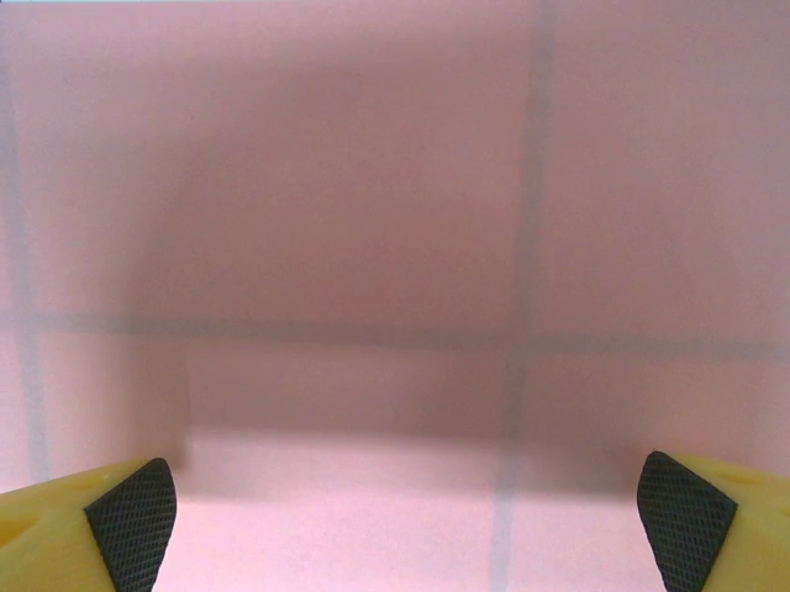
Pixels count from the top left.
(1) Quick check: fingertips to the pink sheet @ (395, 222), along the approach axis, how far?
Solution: The forward offset of the pink sheet @ (395, 222) from the gripper's fingertips along the gripper's pointing direction is 0.8 inches.
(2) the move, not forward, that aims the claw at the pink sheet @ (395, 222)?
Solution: In its own frame, the gripper should go toward the pink sheet @ (395, 222) by 0.1 inches left and 1.7 inches up.
